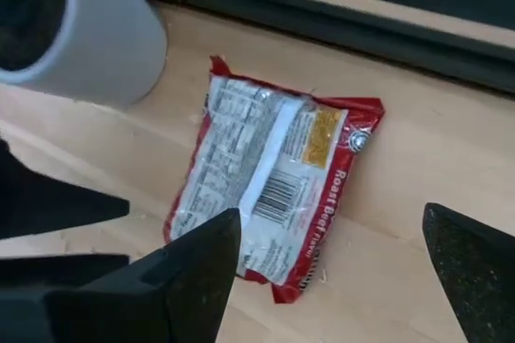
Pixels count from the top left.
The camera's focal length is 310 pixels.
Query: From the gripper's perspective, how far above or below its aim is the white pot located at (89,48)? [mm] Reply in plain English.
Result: I'd say 60 mm up.
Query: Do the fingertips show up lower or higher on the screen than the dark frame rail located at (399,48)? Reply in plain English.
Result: The fingertips are lower in the shot.
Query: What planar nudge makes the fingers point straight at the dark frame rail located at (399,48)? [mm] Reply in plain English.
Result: 47 mm right and 60 mm up.
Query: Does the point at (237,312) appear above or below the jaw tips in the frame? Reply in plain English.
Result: The point at (237,312) appears below the jaw tips in the frame.
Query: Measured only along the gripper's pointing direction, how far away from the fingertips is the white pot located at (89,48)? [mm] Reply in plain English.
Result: Around 115 mm forward.
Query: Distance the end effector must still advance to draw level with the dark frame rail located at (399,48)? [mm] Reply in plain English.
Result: That'd be 100 mm.
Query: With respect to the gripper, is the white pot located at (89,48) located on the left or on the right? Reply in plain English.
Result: Left, that's it.
